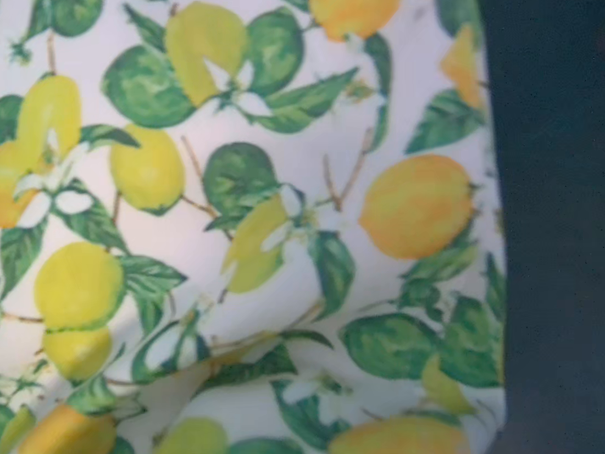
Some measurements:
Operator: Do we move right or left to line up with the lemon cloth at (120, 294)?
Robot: Left
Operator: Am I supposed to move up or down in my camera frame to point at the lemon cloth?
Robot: Up
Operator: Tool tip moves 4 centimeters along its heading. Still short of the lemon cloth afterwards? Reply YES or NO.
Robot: NO
